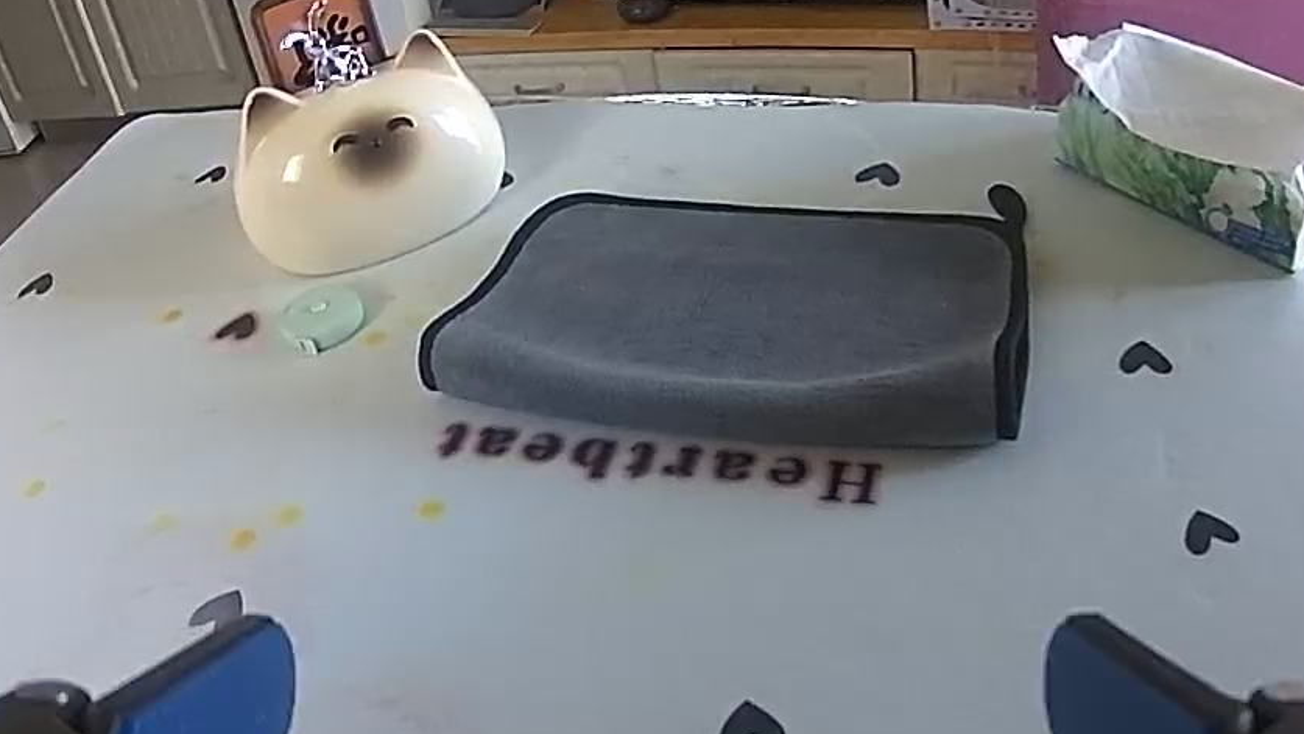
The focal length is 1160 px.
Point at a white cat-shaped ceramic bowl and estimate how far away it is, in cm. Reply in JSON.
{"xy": [355, 175], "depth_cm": 67.6}
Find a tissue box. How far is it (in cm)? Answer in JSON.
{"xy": [1256, 161], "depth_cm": 55.5}
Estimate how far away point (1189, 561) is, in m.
0.45
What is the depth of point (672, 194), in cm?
72.5
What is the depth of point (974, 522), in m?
0.49
